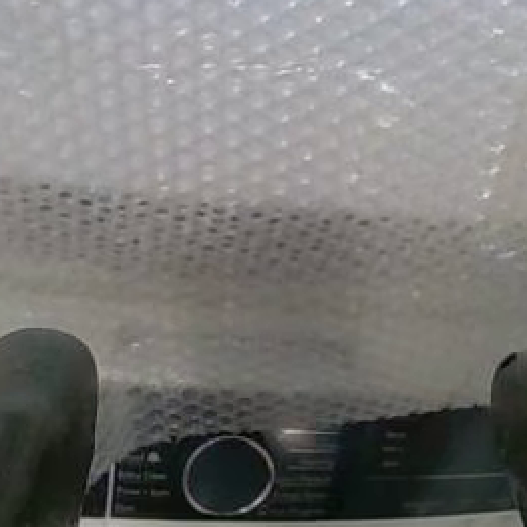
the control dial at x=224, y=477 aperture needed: 5 cm
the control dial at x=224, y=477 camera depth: 45 cm
